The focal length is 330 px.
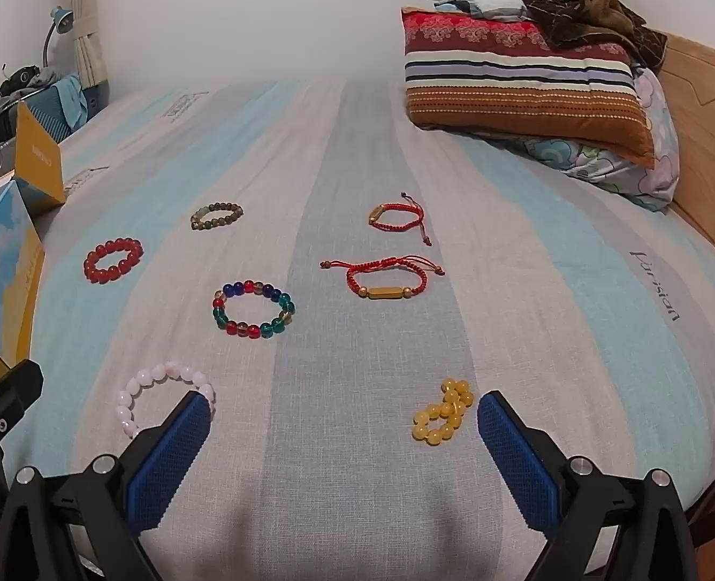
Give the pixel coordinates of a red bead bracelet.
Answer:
[113,259]

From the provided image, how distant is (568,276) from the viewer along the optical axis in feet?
1.057

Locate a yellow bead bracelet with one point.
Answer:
(442, 411)

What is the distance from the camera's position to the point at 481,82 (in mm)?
642

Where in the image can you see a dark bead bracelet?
[215,214]

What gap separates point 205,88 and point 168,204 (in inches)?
35.34

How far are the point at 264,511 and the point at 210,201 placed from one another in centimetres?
36.2

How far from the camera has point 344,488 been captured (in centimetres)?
16.6

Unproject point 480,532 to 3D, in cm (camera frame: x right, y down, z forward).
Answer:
(7.4, 14.0, 14.5)

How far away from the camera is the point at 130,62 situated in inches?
34.37

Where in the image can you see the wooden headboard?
(714, 132)

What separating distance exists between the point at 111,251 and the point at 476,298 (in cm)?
39.1

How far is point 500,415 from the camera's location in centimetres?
9.4

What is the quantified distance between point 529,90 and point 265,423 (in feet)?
2.710

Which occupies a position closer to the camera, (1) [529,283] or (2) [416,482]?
(2) [416,482]

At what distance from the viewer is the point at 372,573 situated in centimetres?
12.8

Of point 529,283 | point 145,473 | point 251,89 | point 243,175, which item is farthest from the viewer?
point 251,89

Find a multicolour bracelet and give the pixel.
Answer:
[253, 308]

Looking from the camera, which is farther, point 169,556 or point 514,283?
point 514,283

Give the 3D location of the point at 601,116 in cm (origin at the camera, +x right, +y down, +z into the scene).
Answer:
(54.4, -39.4, 50.6)

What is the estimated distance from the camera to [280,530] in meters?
0.143

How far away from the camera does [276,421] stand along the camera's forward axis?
19.2cm
